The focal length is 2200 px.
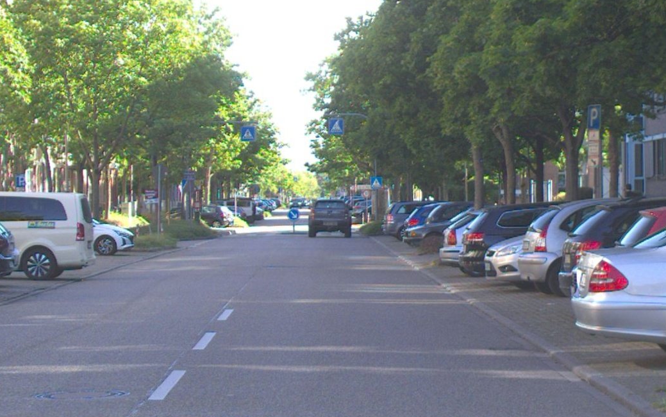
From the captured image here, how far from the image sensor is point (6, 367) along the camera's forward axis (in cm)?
2081

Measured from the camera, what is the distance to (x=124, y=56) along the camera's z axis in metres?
78.2

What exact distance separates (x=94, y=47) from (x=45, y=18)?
2.93 m

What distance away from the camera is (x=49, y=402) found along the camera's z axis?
16767 millimetres

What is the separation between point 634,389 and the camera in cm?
1803

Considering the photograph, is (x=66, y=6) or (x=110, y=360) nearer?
(x=110, y=360)

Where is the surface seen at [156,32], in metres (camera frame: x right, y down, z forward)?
(-5.99, -5.94, 74.64)

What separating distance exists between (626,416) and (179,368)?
18.4ft

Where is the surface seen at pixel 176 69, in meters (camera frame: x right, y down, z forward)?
(-5.30, -4.67, 74.56)

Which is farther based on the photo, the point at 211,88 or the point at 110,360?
the point at 211,88

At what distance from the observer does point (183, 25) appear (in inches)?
2877

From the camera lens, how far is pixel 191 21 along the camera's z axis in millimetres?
73838

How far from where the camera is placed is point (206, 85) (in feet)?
256

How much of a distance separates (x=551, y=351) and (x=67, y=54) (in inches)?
2106

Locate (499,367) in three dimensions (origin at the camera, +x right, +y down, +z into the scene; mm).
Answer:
(1581, 1501, 20931)

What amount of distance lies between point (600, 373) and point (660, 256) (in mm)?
1218

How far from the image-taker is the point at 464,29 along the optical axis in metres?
51.2

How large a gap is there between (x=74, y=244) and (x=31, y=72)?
23540 millimetres

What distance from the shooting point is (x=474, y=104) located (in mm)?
50676

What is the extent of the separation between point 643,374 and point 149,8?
59330 millimetres
